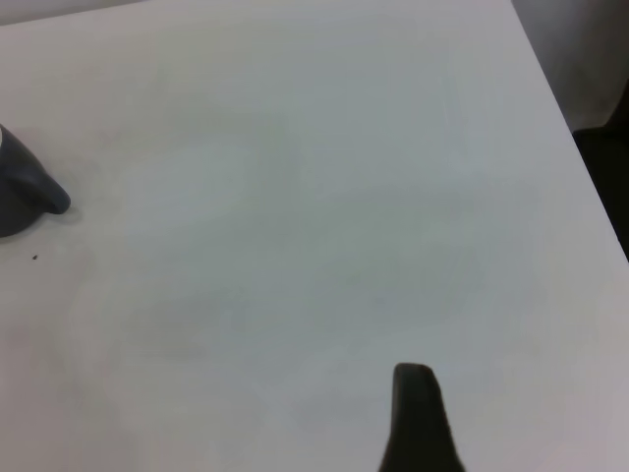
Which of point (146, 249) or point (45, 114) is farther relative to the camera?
point (45, 114)

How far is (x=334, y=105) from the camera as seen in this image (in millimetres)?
608

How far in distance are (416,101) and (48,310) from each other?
39.6 cm

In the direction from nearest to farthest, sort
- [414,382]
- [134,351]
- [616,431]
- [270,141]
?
[414,382], [616,431], [134,351], [270,141]

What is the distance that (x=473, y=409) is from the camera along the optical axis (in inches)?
17.63

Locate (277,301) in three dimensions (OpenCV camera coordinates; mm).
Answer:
(-27, 51, 505)

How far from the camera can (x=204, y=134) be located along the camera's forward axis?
603mm

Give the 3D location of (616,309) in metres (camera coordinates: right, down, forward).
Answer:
(0.244, 0.054, 0.478)

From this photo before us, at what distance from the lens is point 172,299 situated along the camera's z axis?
20.25 inches

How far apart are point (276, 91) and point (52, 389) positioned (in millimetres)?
353

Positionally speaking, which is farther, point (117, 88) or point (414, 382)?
point (117, 88)

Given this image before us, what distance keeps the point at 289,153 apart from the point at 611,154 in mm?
690

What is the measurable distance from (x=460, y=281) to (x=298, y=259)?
139mm

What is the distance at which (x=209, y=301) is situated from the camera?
1.674 ft

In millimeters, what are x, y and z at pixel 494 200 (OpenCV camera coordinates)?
(166, -37, 538)

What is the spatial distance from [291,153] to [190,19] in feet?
0.764

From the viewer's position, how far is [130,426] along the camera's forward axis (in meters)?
0.463

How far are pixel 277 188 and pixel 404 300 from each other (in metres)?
0.162

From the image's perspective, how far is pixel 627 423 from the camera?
43.5cm

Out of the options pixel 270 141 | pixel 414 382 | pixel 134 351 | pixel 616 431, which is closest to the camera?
pixel 414 382

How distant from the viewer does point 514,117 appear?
1.908ft

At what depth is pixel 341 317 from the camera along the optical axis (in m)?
0.493

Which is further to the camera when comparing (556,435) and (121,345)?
(121,345)
